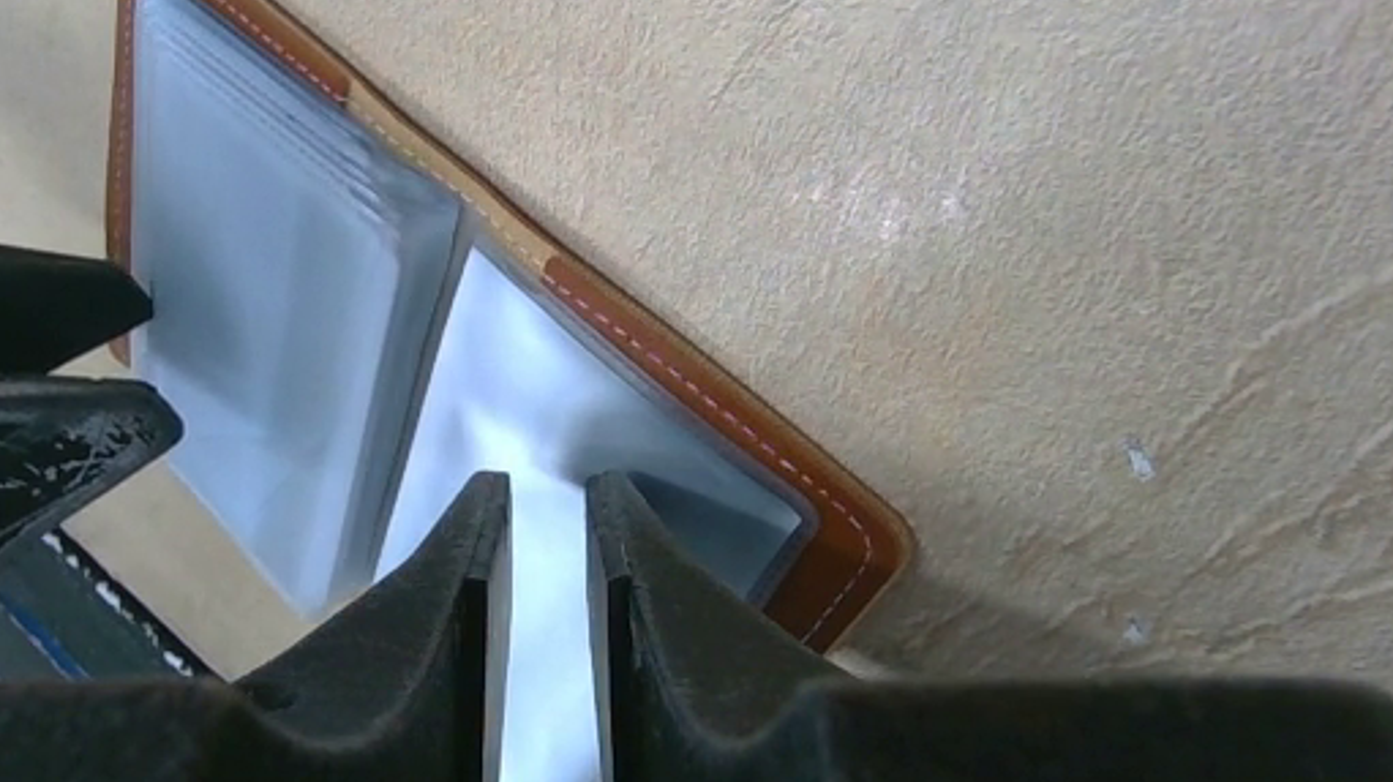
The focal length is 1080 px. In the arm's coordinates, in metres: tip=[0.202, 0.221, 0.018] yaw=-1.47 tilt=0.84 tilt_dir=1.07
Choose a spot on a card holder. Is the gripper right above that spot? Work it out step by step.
Card holder: at (366, 336)
Going straight down, the gripper lands at: (570, 478)
Offset right in the image: about -0.034 m
Offset up in the image: about 0.015 m
Image right, in the arm's axes = (cos(yaw), sin(yaw)) = (cos(-1.47), sin(-1.47)) = (0.101, -0.995)
Image up, in the arm's axes = (-sin(yaw), cos(yaw)) = (0.995, 0.101)
Move = offset right * image right + offset up * image up = -0.034 * (0.101, -0.995) + 0.015 * (0.995, 0.101) = (0.011, 0.035) m
Goal = tip + move = (0.202, 0.221) + (0.011, 0.035) = (0.213, 0.256) m
Length of the move = sqrt(0.011^2 + 0.035^2) = 0.037 m
Lined up (within 0.02 m)? 0.037 >= 0.02, so no
